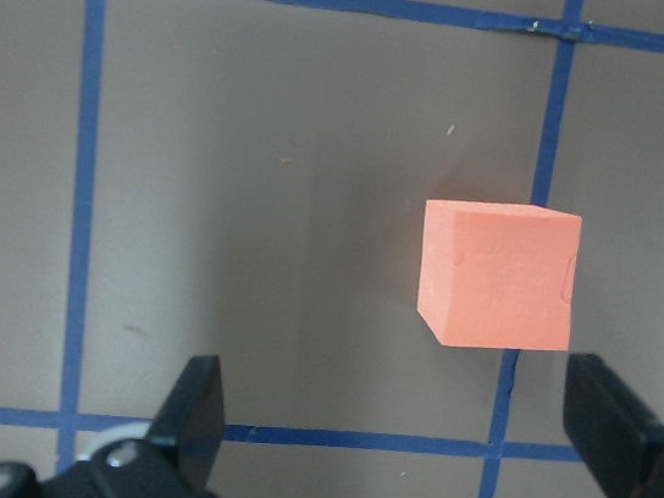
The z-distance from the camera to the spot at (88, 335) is 315mm.
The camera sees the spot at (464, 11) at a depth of 294mm.
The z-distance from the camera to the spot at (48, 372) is 317mm.
